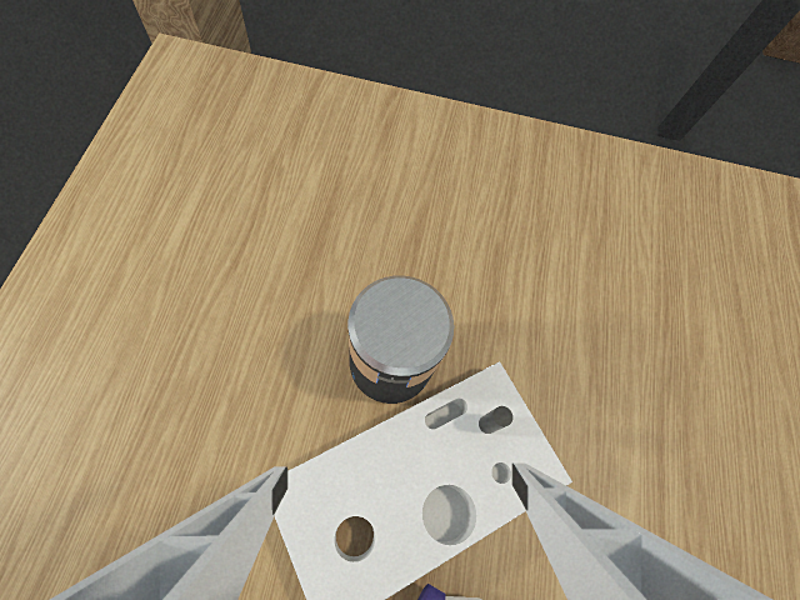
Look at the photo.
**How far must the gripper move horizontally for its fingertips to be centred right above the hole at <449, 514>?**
Approx. 59mm

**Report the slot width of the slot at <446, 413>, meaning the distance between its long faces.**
Approx. 14mm

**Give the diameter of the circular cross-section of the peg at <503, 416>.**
Approx. 15mm

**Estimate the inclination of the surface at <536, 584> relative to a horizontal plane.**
Approx. 0 deg

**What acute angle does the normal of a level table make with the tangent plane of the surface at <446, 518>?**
Approx. 90 deg

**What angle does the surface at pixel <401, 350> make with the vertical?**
Approx. 90 deg

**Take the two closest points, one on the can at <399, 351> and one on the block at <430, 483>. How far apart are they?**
Approx. 9mm

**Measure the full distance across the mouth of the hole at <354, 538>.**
Approx. 29mm

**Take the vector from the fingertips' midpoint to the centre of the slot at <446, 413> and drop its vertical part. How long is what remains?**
Approx. 79mm

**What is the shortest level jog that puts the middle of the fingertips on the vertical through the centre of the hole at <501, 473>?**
Approx. 98mm

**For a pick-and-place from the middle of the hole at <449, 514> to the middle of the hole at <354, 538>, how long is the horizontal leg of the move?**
Approx. 71mm

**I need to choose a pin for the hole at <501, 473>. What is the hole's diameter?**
Approx. 16mm

